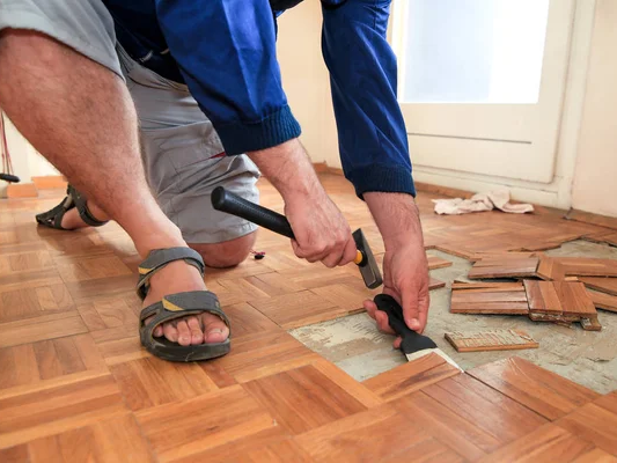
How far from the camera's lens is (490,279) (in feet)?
3.38

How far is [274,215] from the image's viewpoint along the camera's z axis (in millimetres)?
675

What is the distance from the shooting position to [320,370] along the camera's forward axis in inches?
25.6

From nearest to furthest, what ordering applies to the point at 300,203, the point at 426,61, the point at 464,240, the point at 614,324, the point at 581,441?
the point at 581,441, the point at 300,203, the point at 614,324, the point at 464,240, the point at 426,61

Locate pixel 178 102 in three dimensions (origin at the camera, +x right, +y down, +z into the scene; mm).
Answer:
(-277, -276, 1102)

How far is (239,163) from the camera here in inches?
45.2

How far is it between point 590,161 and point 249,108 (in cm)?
132

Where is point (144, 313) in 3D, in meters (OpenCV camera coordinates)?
(-0.23, 0.11, 0.72)

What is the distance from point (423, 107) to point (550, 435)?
1.76m

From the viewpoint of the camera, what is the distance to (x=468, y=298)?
899 millimetres

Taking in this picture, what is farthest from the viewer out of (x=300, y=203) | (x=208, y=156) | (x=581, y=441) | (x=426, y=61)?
(x=426, y=61)

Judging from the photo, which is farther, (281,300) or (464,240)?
(464,240)

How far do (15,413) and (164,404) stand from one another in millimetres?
156

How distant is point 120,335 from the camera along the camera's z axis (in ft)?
2.50

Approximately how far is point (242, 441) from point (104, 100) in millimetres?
511

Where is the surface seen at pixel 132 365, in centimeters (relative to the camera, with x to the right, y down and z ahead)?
(-23, 17, 67)

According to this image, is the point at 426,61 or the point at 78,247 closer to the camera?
the point at 78,247

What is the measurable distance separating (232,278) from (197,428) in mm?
535

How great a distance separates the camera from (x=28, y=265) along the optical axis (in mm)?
1137

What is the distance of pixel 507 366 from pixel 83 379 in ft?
1.75

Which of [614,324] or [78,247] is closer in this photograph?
[614,324]

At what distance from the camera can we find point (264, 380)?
63 centimetres

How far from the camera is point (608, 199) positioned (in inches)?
59.2
